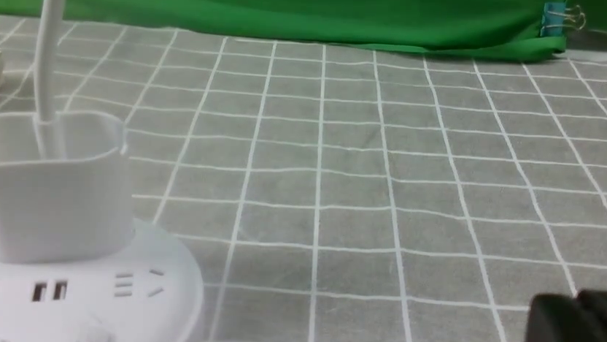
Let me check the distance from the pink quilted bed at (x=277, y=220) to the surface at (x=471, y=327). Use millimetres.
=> This image doesn't seem to have a pink quilted bed in it.
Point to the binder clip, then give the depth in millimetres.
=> (x=557, y=18), 615 mm
